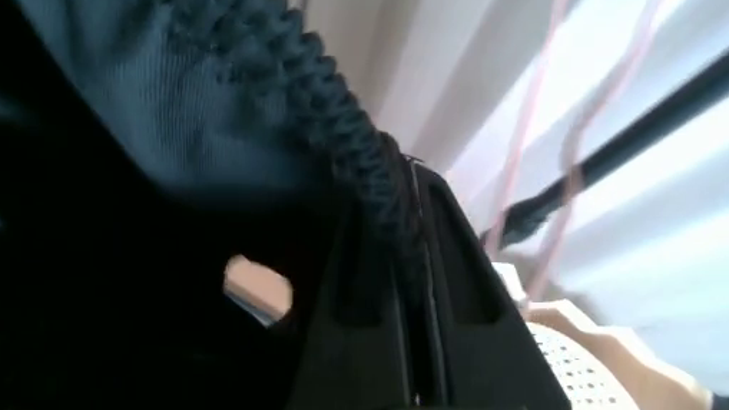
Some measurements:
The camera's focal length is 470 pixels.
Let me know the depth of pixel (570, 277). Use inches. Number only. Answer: 48.0
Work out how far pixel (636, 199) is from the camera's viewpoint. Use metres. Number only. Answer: 0.896
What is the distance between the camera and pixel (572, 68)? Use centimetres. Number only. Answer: 76.6
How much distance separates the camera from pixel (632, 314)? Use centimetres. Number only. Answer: 122.6
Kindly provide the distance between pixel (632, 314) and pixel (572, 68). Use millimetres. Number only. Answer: 787
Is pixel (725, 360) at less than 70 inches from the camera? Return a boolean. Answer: True
